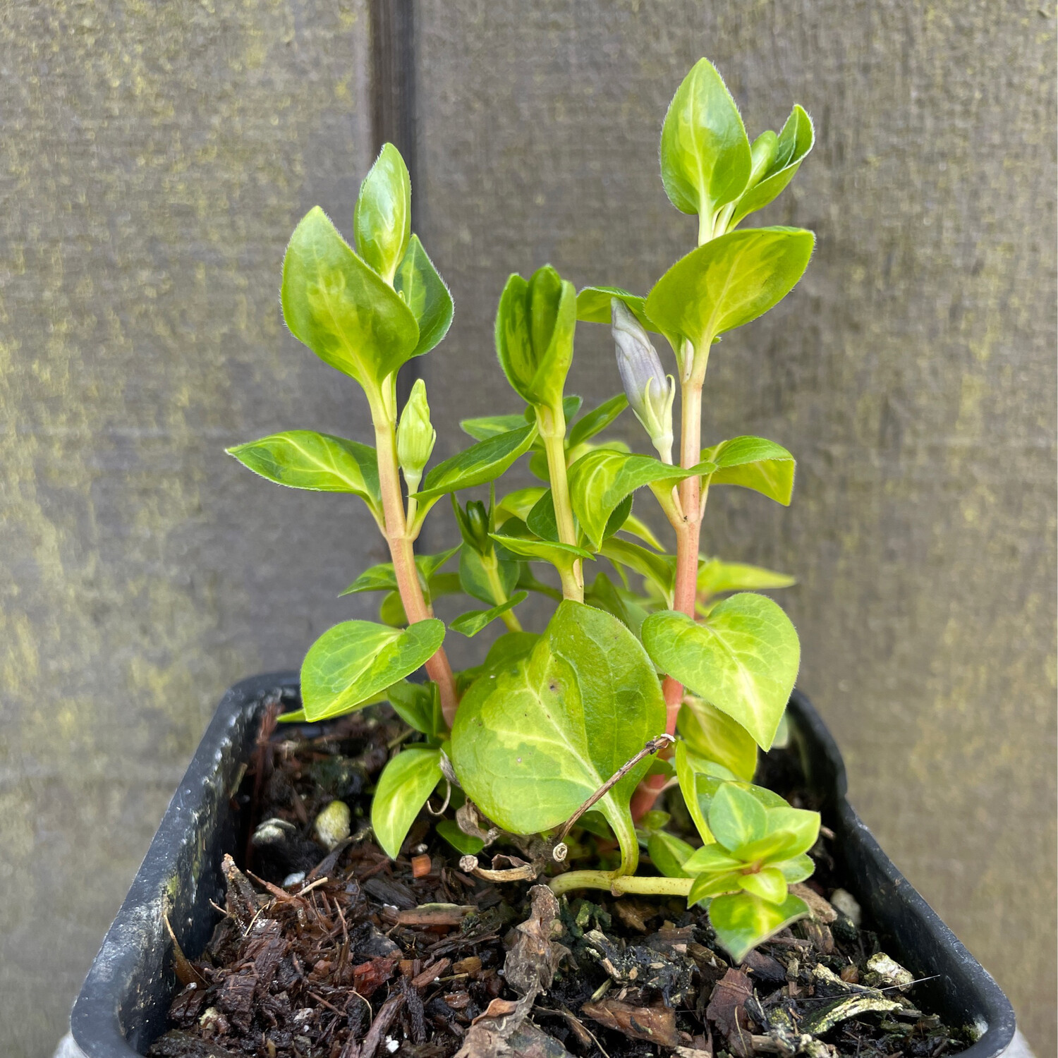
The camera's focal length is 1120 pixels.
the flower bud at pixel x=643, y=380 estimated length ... 2 cm
